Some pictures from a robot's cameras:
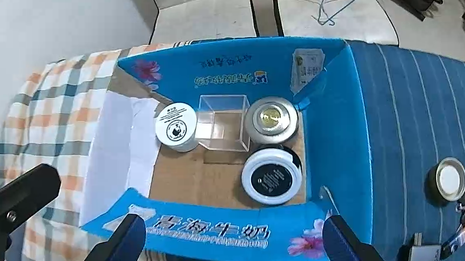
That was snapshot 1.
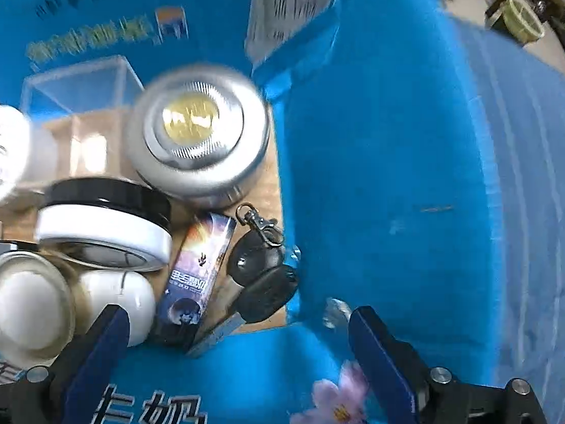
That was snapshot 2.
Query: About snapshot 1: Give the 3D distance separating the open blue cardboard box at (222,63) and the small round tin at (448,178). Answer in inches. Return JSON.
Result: {"answer_in": 14.1}
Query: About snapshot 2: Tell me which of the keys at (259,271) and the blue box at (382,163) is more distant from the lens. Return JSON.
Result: {"answer": "keys"}
